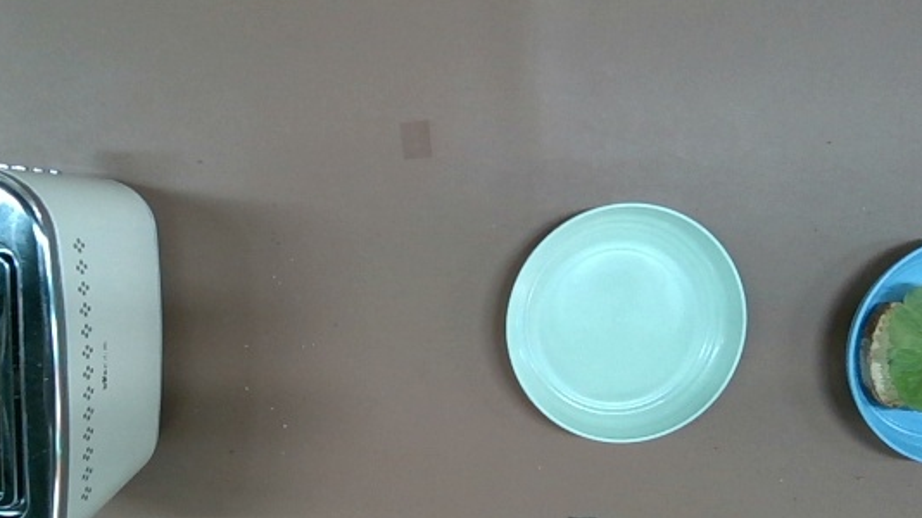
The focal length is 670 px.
- estimated width of the pale green plate located at (625, 323): 0.20 m
